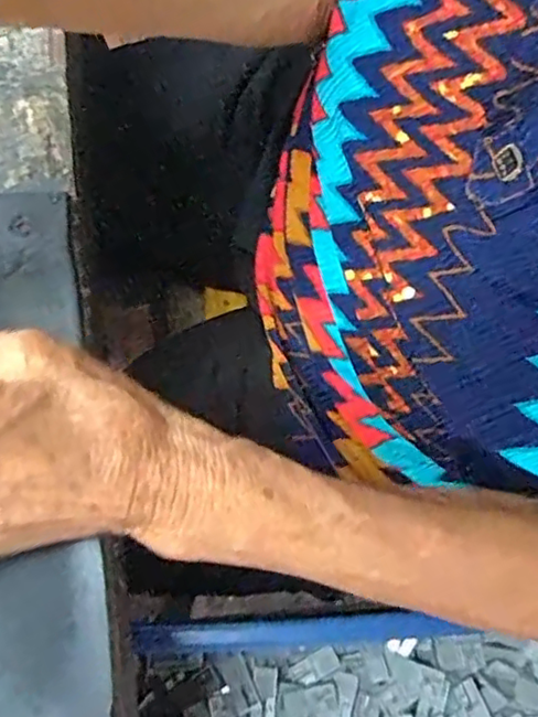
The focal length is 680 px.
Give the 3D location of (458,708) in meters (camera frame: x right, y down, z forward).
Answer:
(0.104, 0.192, 0.387)

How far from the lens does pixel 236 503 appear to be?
0.218 m

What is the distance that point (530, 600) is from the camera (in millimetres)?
239

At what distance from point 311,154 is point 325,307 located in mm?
76

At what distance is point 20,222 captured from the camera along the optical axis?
10.77 inches

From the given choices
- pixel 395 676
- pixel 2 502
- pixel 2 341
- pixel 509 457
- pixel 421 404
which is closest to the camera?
pixel 2 502

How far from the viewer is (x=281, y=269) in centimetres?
35.0

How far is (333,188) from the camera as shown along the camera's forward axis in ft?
0.944

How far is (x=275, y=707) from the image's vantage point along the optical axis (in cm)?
38.2

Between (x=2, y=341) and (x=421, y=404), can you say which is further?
(x=421, y=404)

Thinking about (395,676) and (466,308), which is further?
(395,676)

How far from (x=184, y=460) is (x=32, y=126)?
0.585 ft

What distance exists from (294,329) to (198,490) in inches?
5.87

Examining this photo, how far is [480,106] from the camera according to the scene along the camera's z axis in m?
0.233

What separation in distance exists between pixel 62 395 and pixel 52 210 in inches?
4.16

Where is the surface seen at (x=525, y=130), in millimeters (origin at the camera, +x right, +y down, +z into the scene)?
(83, -75, 219)

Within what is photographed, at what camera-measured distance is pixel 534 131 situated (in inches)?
8.50

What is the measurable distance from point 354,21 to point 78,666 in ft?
0.847

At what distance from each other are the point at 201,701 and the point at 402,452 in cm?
19.1

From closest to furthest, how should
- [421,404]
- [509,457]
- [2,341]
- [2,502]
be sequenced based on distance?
1. [2,502]
2. [2,341]
3. [509,457]
4. [421,404]

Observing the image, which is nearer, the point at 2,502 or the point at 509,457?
the point at 2,502

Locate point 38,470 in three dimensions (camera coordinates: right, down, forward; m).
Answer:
(-0.066, 0.031, 0.192)

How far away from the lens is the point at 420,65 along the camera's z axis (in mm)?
234
